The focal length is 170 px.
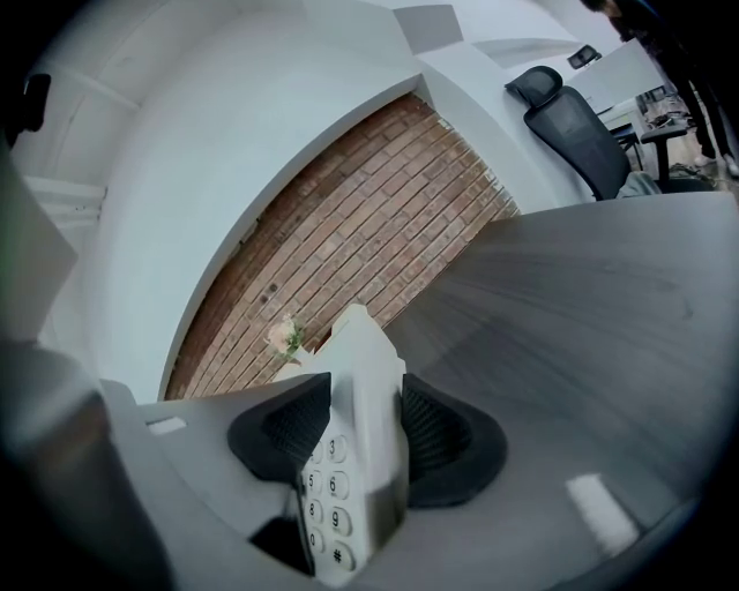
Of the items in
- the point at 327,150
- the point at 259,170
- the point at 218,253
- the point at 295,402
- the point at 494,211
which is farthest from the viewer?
the point at 494,211

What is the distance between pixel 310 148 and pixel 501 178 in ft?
2.630

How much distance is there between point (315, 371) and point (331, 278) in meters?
0.560

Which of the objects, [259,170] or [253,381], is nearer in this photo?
[259,170]

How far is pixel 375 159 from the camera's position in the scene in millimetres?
586

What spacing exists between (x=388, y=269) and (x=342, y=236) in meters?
0.219

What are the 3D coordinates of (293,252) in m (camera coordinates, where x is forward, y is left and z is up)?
(0.645, 0.288, 0.155)

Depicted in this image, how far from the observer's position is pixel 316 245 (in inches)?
25.33

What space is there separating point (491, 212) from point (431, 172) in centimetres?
31.8

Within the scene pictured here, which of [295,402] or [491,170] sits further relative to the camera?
[491,170]

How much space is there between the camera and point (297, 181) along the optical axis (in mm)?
591

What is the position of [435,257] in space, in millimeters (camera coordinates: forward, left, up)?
(663, -275, 135)

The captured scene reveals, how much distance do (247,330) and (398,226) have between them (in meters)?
0.798

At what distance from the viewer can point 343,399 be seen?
3.75 inches

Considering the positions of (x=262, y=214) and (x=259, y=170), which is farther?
(x=262, y=214)

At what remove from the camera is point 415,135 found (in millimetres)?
566

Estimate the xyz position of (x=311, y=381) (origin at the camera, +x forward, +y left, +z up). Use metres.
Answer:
(0.082, 0.029, -0.047)

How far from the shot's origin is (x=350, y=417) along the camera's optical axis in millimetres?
85

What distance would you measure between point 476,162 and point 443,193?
245 mm

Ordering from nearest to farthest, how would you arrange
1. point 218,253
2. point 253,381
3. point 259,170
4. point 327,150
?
1. point 259,170
2. point 218,253
3. point 327,150
4. point 253,381

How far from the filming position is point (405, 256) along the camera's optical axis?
66.0 centimetres

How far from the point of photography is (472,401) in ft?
0.729

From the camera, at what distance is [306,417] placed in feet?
0.234
